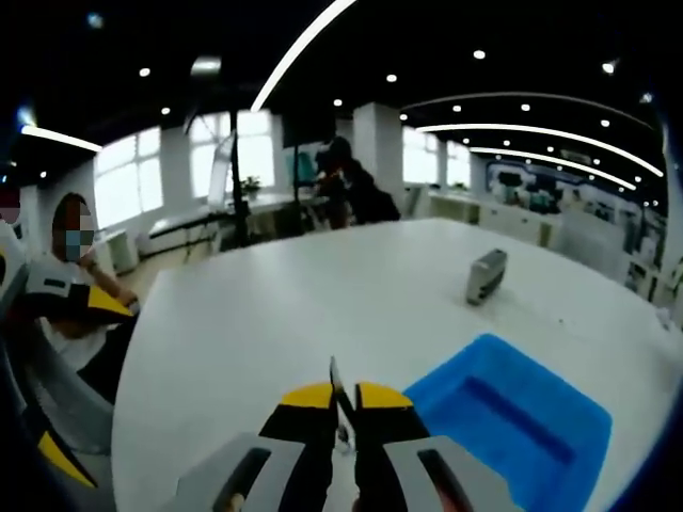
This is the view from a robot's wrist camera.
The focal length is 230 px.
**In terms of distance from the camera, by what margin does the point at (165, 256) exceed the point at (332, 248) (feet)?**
8.0 ft

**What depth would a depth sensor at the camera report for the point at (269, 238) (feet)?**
8.4 ft

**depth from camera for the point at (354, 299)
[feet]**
1.1 ft

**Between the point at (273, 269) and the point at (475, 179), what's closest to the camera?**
the point at (273, 269)

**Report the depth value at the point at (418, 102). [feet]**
10.0 ft

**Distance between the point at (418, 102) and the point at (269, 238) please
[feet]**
11.5 ft

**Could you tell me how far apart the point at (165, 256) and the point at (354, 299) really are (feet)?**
13.5 ft

